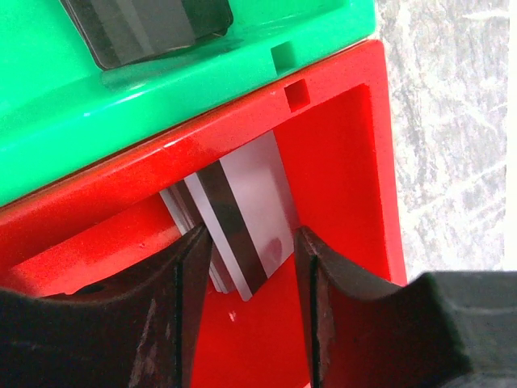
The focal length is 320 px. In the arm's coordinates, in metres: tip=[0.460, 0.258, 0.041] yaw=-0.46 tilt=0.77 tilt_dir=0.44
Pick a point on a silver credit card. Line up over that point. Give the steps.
Silver credit card: pixel (250, 207)
Going straight down, the gripper lands at: (249, 221)
Gap right in the picture ≈ 0.001 m
Gap up in the picture ≈ 0.007 m
Picture right, in the arm's axes = (cos(yaw), sin(yaw)) = (cos(-0.46), sin(-0.46)) = (0.896, -0.444)
Picture up, in the arm's axes = (-sin(yaw), cos(yaw)) = (0.444, 0.896)
Move = gap right × picture right + gap up × picture up = 0.001 × (0.896, -0.444) + 0.007 × (0.444, 0.896) = (0.004, 0.006) m
Target = tip + move = (0.460, 0.258) + (0.004, 0.006) = (0.464, 0.264) m
Distance to move = √(0.004² + 0.006²) = 0.007 m
Lined up before moving (within 0.02 m)? 0.007 < 0.02, so yes
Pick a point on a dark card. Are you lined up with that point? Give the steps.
Dark card: pixel (146, 23)
Going straight down, the gripper lands at: (249, 221)
Gap right in the picture ≈ -0.040 m
Gap up in the picture ≈ 0.085 m
Picture right, in the arm's axes = (cos(yaw), sin(yaw)) = (cos(-0.46), sin(-0.46)) = (0.896, -0.444)
Picture up, in the arm's axes = (-sin(yaw), cos(yaw)) = (0.444, 0.896)
Move = gap right × picture right + gap up × picture up = -0.040 × (0.896, -0.444) + 0.085 × (0.444, 0.896) = (0.002, 0.094) m
Target = tip + move = (0.460, 0.258) + (0.002, 0.094) = (0.462, 0.352) m
Distance to move = √(0.002² + 0.094²) = 0.094 m
Lined up (within 0.02 m)? 0.094 ≥ 0.02, so no
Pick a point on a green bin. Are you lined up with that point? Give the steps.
Green bin: pixel (201, 89)
Going straight down, the gripper lands at: (249, 221)
Gap right in the picture ≈ -0.042 m
Gap up in the picture ≈ 0.062 m
Picture right, in the arm's axes = (cos(yaw), sin(yaw)) = (cos(-0.46), sin(-0.46)) = (0.896, -0.444)
Picture up, in the arm's axes = (-sin(yaw), cos(yaw)) = (0.444, 0.896)
Move = gap right × picture right + gap up × picture up = -0.042 × (0.896, -0.444) + 0.062 × (0.444, 0.896) = (-0.010, 0.074) m
Target = tip + move = (0.460, 0.258) + (-0.010, 0.074) = (0.450, 0.332) m
Distance to move = √((-0.010)² + 0.074²) = 0.075 m
Lined up (within 0.02 m)? 0.075 ≥ 0.02, so no
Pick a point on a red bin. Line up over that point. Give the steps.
Red bin: pixel (339, 162)
Going straight down, the gripper lands at: (249, 221)
Gap right in the picture ≈ 0.021 m
Gap up in the picture ≈ 0.034 m
Picture right, in the arm's axes = (cos(yaw), sin(yaw)) = (cos(-0.46), sin(-0.46)) = (0.896, -0.444)
Picture up, in the arm's axes = (-sin(yaw), cos(yaw)) = (0.444, 0.896)
Move = gap right × picture right + gap up × picture up = 0.021 × (0.896, -0.444) + 0.034 × (0.444, 0.896) = (0.034, 0.021) m
Target = tip + move = (0.460, 0.258) + (0.034, 0.021) = (0.494, 0.279) m
Distance to move = √(0.034² + 0.021²) = 0.040 m
Lined up before moving (within 0.02 m)? 0.040 ≥ 0.02, so no
